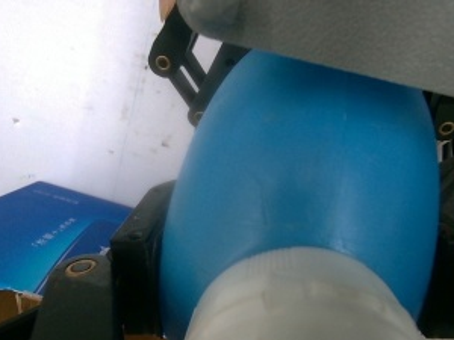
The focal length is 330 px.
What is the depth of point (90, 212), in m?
0.322
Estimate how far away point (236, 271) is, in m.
0.061
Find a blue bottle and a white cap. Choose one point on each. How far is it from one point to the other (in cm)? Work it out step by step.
Blue bottle: pixel (309, 171), depth ≈ 6.6 cm
White cap: pixel (298, 306), depth ≈ 4.9 cm
Difference across the image ≈ 2.1 cm
Depth difference = 6.6 − 4.9 = 1.7 cm
Total distance = √(difference across the image² + depth difference²) = √(2.1² + 1.7²) = 2.7 cm
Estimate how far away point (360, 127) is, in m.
0.068
